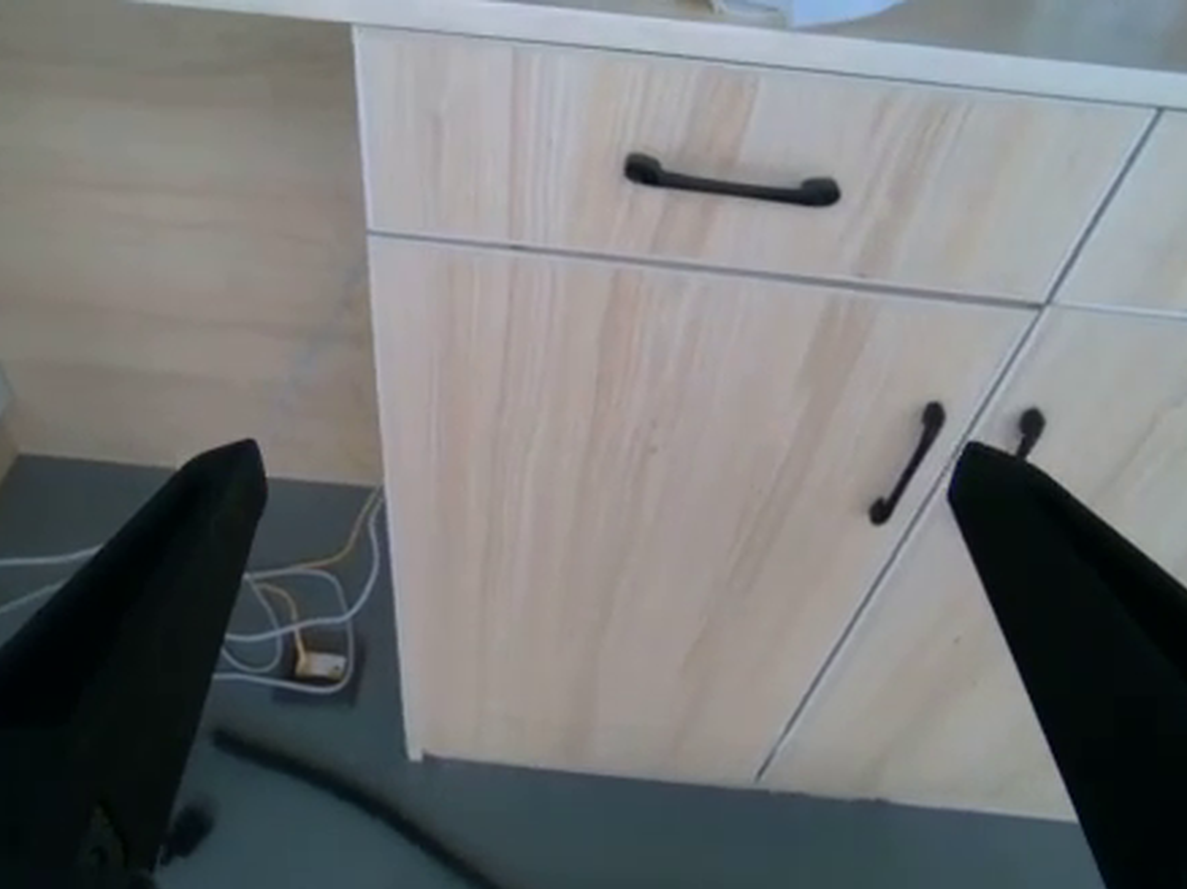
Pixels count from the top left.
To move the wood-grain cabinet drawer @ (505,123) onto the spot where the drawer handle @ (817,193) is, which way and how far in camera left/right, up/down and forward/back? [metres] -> Right 0.183 metres, down 0.037 metres, forward 0.010 metres
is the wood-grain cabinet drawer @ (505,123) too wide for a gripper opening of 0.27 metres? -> No
